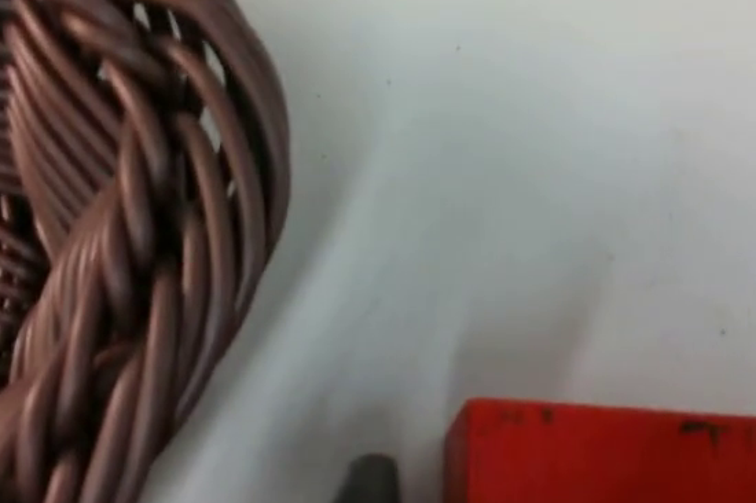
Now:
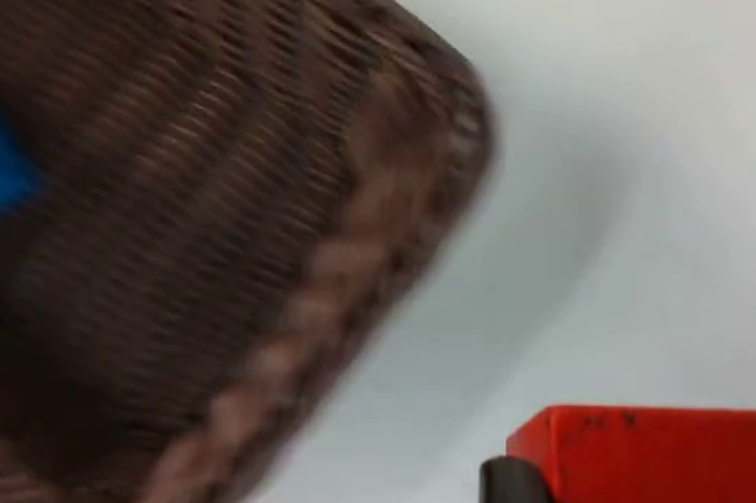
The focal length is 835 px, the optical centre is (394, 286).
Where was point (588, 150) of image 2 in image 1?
[515, 157]
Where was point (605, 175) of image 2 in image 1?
[553, 199]
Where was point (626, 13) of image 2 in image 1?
out of view
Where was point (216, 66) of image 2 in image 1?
out of view
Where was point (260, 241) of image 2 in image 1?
out of view
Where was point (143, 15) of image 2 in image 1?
out of view
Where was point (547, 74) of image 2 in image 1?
[419, 32]
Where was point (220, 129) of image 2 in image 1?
out of view
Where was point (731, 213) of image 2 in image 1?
out of view
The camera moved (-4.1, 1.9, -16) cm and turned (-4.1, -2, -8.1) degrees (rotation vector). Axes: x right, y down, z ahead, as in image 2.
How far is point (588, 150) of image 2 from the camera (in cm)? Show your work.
In image 1: (515, 157)
Lens distortion: small
Corrected for the turn = (515, 157) rotated by (4.1, 2, 8.1) degrees = (568, 115)
Disparity in y = 115 - 150 = -35 px
Pixels from centre = 115 - 286 = -171 px
Depth = (focal length * move down - pixels from centre * move ahead) / disparity = (835 * 1.9 - (-171) * (-16)) / (-35) = (1586.5 - 2736) / (-35) = -1149.5 / (-35) = 32.8 cm
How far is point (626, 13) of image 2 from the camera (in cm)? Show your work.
In image 1: out of view, so can't triangulate
Depth: about 34.3 cm
